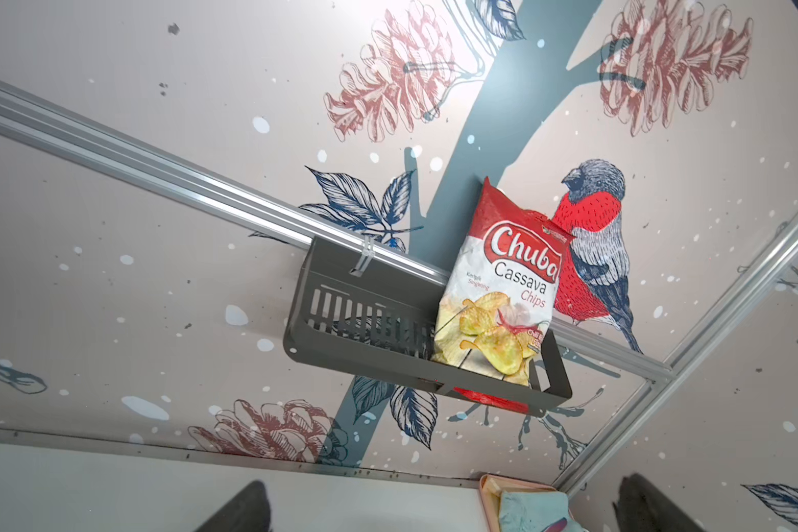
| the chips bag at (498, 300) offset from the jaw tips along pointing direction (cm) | 35.7 |
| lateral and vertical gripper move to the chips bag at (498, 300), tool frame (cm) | right 8.0; down 12.6 |
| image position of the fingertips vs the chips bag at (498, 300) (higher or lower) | lower |
